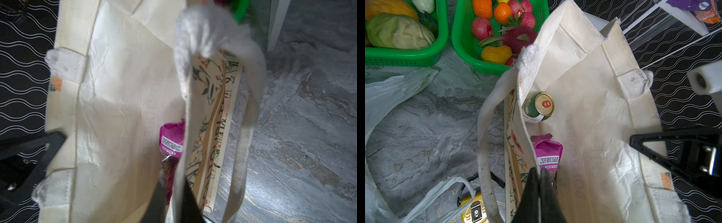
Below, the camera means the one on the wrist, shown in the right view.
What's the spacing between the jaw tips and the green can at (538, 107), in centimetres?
Approximately 20.2 cm.
